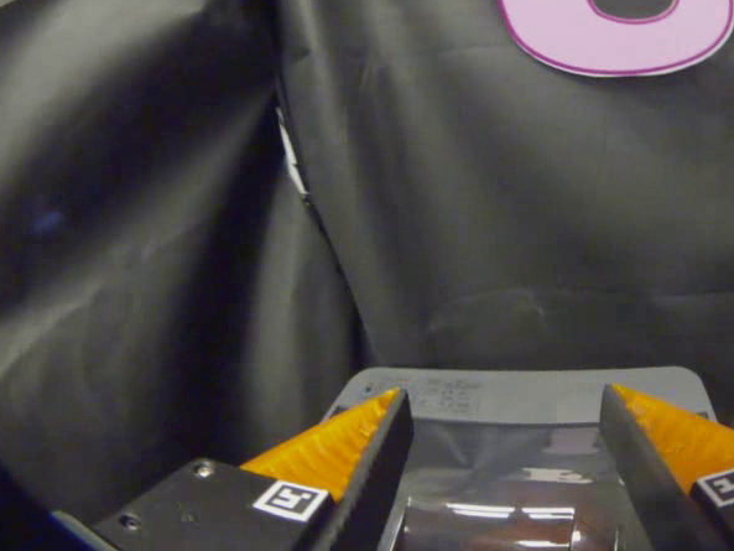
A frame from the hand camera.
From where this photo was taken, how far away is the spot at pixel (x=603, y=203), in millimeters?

Approx. 262 millimeters.

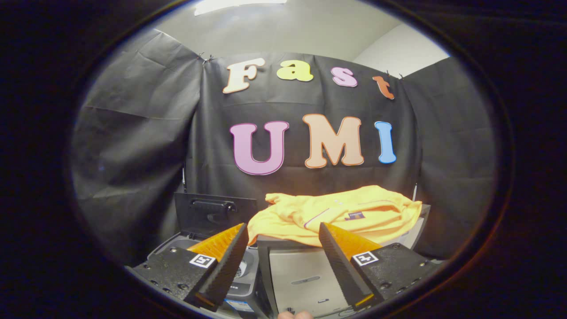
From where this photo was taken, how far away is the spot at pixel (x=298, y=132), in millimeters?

Approx. 687 millimeters.

